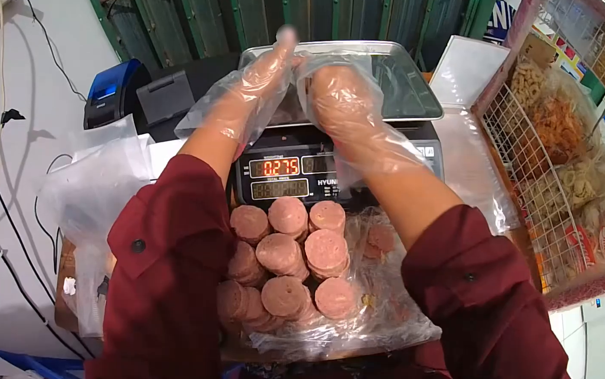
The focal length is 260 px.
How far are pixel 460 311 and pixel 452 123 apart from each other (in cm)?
45.3

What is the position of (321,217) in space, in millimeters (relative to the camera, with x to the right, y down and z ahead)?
(23, 33, 317)

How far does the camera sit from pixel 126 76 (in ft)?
1.23

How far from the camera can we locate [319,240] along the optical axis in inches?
11.06

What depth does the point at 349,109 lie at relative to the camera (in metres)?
0.28

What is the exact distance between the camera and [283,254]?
272mm

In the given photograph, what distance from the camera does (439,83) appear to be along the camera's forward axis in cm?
54.4

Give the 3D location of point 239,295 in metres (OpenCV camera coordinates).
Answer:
(-0.066, 0.111, 0.256)

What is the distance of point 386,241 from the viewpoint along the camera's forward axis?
0.38 m

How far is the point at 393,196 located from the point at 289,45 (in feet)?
0.71

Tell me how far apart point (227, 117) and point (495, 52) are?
0.49 metres

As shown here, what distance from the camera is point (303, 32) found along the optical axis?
0.74 metres

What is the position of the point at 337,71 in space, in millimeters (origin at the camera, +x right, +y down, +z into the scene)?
(39, -135, 280)

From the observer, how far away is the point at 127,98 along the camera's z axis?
38.0 centimetres

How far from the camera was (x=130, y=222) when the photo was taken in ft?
0.59

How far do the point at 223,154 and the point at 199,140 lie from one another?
3.0 centimetres

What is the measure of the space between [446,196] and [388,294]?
183mm
